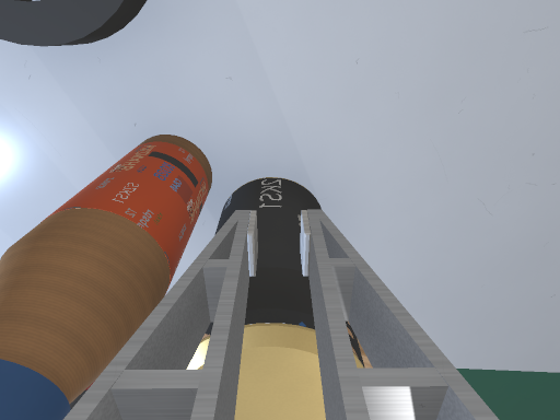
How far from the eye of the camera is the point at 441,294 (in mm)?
246

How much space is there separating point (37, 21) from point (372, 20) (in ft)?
0.49

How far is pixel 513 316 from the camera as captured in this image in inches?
10.14

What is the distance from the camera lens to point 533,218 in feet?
0.71

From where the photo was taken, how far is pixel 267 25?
0.16 m

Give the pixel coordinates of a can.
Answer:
[277, 311]

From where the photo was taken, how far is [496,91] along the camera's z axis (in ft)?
0.59

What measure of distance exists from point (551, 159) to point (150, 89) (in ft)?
0.77

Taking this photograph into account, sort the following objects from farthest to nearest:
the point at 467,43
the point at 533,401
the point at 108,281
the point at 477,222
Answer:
1. the point at 533,401
2. the point at 477,222
3. the point at 467,43
4. the point at 108,281

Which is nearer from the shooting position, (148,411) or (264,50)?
(148,411)

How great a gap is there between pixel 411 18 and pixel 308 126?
7.2 cm

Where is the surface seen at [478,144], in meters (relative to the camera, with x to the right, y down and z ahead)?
(0.116, -0.038, 0.193)

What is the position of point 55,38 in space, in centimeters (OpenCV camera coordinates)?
(-9.8, -7.4, 14.4)

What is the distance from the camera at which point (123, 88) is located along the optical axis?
0.18m

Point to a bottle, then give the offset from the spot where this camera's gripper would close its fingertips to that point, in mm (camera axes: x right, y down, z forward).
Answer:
(94,275), offset (-50, 11, -18)

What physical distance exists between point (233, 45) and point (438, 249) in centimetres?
18.3

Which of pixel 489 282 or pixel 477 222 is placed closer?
pixel 477 222

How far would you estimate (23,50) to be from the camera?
167mm

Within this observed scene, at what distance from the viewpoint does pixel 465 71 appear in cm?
17.4
